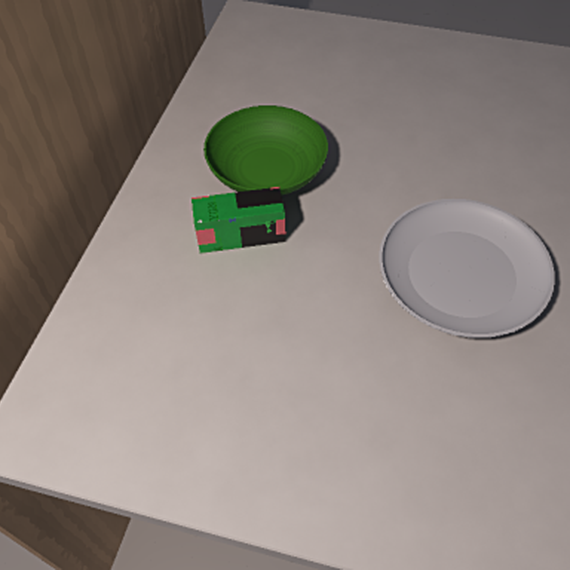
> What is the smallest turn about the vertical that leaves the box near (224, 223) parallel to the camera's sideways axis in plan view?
9 degrees
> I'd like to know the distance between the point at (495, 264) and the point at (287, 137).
0.33 m
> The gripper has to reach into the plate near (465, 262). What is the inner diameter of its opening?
0.20 m
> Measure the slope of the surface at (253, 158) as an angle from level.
1 degree
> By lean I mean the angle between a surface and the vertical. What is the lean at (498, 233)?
70 degrees
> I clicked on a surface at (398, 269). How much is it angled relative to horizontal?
20 degrees
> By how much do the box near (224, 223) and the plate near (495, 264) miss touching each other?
0.12 m
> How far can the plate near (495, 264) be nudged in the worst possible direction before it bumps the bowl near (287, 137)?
0.12 m
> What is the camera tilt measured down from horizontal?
55 degrees
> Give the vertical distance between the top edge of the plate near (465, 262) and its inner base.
0.02 m
